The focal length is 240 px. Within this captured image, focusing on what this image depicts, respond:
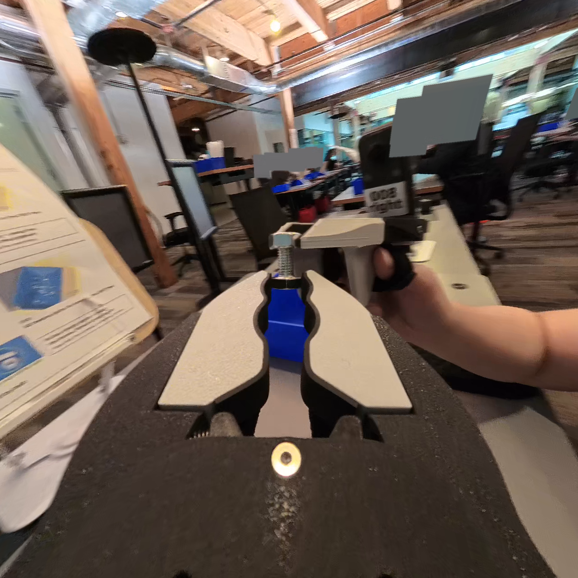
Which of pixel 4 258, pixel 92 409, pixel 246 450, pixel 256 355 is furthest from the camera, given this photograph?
pixel 92 409

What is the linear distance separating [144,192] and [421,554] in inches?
229.54

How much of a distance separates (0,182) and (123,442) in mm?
515

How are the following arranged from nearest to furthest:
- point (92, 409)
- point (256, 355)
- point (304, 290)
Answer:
point (256, 355) < point (304, 290) < point (92, 409)

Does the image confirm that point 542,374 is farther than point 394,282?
Yes

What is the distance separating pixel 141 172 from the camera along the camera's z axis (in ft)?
15.35

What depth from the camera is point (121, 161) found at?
8.330ft

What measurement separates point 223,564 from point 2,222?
49.8 cm

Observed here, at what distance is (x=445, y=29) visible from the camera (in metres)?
4.16

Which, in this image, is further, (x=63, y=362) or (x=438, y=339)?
(x=63, y=362)

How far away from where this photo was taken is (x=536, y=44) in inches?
178.39

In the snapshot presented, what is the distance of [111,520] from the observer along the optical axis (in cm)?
4.1

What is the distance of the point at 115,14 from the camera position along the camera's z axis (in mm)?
2269

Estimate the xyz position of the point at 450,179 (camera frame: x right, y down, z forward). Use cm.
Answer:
(117.5, -79.4, 176.4)

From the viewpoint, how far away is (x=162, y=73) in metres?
4.49

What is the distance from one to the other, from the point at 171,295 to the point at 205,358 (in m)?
3.11

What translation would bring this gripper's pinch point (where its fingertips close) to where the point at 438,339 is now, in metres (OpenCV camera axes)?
(0.146, 0.057, 0.092)

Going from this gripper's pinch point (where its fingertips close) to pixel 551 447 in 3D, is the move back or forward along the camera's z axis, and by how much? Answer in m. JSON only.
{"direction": "forward", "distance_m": 0.139}

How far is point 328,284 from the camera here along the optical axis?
4.50 inches

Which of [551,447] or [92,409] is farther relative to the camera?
[92,409]

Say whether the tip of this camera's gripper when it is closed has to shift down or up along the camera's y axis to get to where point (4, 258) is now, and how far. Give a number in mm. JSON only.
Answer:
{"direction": "up", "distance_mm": 32}

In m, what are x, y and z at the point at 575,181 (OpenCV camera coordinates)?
(4.200, -1.569, 3.556)

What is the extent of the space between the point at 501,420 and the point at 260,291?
398 mm

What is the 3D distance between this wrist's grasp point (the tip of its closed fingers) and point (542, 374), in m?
0.35

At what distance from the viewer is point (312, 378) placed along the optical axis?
0.07 m

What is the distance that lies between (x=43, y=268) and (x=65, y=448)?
0.28m

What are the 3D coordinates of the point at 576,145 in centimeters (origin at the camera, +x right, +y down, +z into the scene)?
(395.6, -197.9, 333.9)
